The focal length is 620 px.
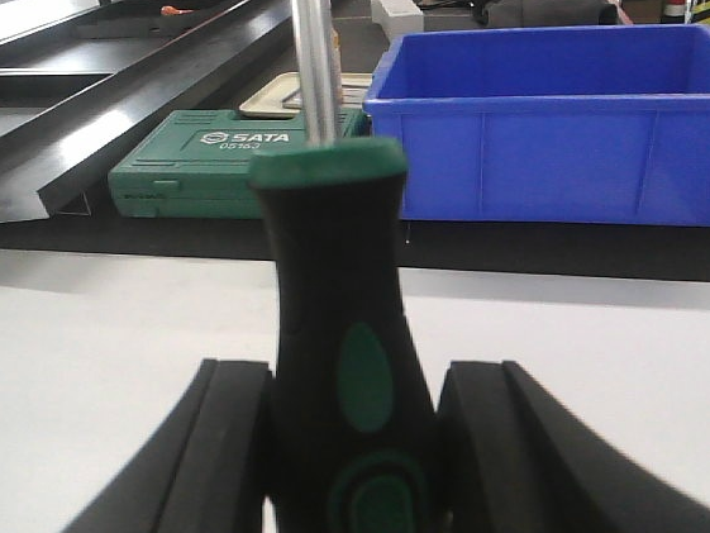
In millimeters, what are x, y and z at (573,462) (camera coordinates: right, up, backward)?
(28, -25, -82)

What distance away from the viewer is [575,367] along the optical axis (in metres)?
0.644

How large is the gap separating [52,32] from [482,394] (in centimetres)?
278.4

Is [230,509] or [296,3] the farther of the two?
[296,3]

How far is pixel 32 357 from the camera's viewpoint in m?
0.725

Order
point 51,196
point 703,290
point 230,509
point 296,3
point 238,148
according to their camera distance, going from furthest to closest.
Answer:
point 238,148 → point 51,196 → point 703,290 → point 296,3 → point 230,509

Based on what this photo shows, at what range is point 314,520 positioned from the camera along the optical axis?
3.92 inches

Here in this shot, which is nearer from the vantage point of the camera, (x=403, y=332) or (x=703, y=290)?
(x=403, y=332)

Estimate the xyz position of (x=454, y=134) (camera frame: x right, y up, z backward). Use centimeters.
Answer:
(12.2, 16.1, -75.6)

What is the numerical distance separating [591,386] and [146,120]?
779 mm

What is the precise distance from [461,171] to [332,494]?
717 millimetres

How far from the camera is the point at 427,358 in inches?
26.43

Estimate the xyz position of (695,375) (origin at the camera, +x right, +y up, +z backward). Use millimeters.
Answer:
(334, -107, -622)

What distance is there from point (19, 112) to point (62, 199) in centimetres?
105.0

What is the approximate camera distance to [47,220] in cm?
94.3

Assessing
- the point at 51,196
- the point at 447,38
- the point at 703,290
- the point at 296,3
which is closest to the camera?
the point at 296,3

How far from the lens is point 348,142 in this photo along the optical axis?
0.307 ft

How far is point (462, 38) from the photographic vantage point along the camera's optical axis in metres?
0.990

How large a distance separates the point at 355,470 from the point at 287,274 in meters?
0.032

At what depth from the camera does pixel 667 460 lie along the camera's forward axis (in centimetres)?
54.4

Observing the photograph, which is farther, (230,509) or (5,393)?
(5,393)

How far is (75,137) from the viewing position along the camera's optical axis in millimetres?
1153

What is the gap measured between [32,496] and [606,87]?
946 mm
